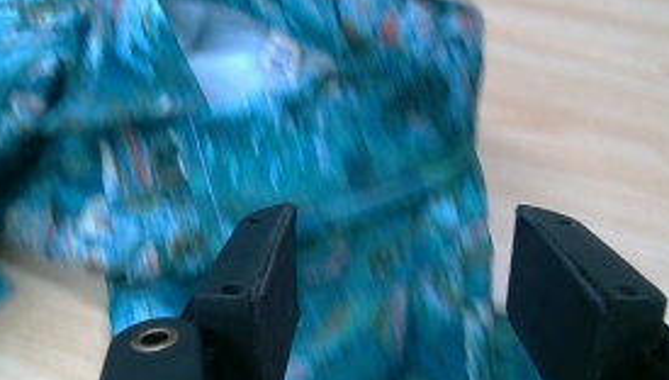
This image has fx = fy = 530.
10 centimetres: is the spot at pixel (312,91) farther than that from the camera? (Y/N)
Y

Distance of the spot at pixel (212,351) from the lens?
About 7.2 centimetres.

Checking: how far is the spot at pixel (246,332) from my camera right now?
Roughly 7.2 centimetres.

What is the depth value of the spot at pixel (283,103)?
About 16.7 centimetres from the camera.

